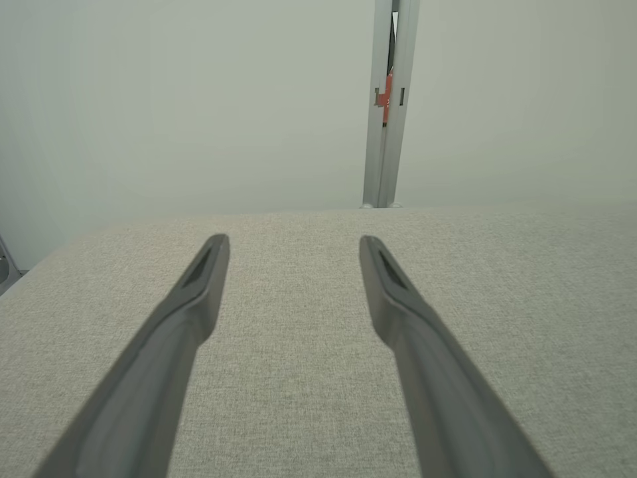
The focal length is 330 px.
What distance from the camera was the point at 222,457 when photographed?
0.190 m

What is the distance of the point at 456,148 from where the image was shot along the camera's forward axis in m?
0.755

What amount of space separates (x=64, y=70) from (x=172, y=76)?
23.1cm

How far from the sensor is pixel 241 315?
0.283 m

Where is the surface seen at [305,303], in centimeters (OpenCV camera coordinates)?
(-1.2, 5.8, 29.8)

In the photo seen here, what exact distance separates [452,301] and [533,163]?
2.143 feet

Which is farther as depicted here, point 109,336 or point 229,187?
point 229,187

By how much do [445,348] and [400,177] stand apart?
749 millimetres

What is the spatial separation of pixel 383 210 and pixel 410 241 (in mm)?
97

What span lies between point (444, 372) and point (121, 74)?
78.6 cm

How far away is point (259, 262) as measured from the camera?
0.352 m

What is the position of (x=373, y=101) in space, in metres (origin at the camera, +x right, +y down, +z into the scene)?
(0.117, -0.290, 0.691)

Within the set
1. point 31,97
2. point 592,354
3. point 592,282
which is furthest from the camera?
point 31,97

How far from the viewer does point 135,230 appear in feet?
1.434

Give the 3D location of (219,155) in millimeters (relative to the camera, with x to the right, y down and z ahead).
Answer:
(-227, -192, 720)

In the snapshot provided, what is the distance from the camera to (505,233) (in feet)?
1.356

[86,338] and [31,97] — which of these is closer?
[86,338]

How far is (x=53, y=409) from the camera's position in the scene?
20.7 cm

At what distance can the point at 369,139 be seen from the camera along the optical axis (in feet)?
2.396

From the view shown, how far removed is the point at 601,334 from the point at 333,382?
21.7cm

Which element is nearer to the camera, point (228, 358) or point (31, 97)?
point (228, 358)

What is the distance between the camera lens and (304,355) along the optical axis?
250mm

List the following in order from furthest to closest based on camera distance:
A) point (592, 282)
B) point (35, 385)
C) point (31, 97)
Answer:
point (31, 97), point (592, 282), point (35, 385)
